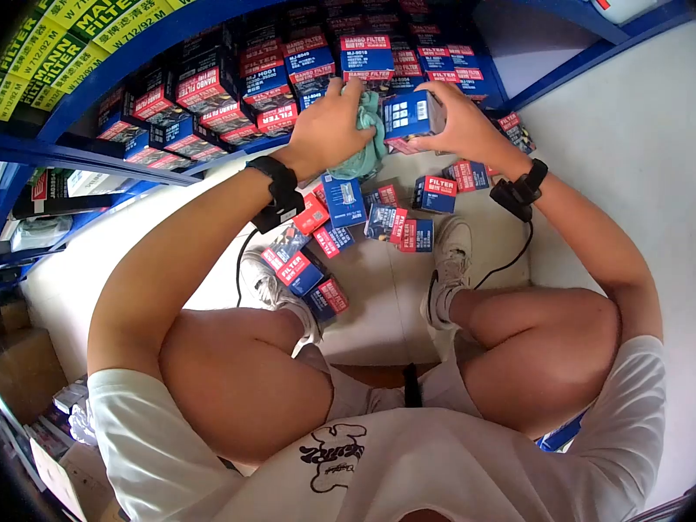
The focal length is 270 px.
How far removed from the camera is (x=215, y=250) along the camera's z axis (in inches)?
8.96

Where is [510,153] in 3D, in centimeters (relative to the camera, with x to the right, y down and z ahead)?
(19.9, -13.1, 26.5)

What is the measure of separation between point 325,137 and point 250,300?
18.01 inches

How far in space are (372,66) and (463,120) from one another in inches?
6.45

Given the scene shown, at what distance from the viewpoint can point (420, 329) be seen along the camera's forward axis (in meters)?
0.717

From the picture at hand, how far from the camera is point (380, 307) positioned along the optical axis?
69.9 cm

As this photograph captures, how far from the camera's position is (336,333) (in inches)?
27.86

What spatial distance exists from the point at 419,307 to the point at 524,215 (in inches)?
17.18

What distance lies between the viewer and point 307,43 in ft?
1.093

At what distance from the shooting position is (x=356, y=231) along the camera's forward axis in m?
0.680

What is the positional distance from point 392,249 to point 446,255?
5.57 inches

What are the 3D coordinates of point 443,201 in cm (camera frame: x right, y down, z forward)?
(21.4, -13.3, 56.1)

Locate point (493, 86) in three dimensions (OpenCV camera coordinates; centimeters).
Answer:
(36.6, -44.2, 49.8)

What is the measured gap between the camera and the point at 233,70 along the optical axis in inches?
13.53

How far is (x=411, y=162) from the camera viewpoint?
24.91 inches

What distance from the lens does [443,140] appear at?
30.9 centimetres
